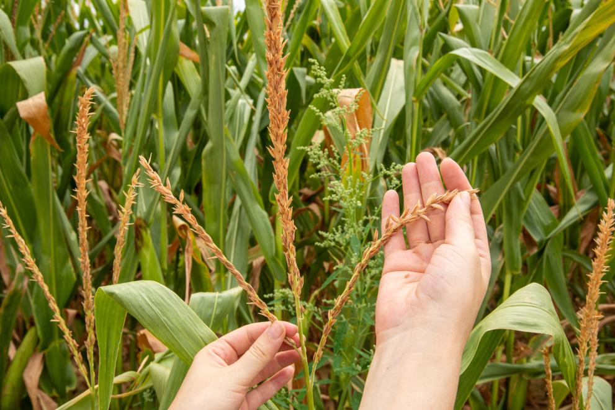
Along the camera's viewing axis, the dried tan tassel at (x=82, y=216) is 82.6 cm out.
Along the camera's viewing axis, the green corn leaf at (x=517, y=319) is 89.4 cm out.
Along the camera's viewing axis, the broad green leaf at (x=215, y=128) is 115.3 cm out.
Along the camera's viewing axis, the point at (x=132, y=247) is 121.8 cm out.
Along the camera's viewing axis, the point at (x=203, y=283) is 125.8 cm out.
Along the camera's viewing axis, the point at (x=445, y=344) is 84.3 cm out.
